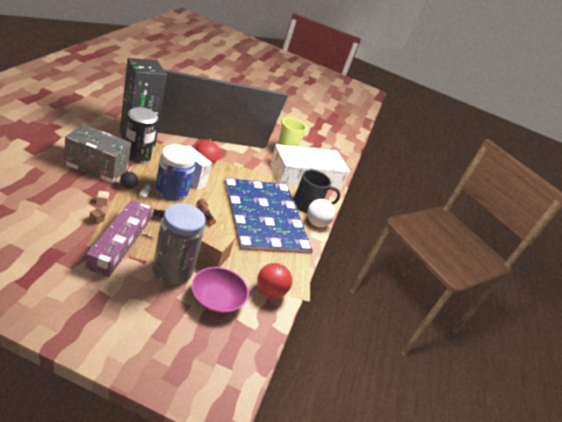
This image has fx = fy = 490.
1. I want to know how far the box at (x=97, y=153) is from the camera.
approx. 105.3 centimetres
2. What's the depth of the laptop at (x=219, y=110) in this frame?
approx. 126.9 centimetres
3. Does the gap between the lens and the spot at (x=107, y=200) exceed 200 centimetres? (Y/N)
N
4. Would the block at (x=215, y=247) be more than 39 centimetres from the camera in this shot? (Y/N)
Y
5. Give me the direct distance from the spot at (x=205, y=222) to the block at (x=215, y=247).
approx. 14.6 centimetres
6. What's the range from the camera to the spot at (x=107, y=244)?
approx. 89.1 centimetres
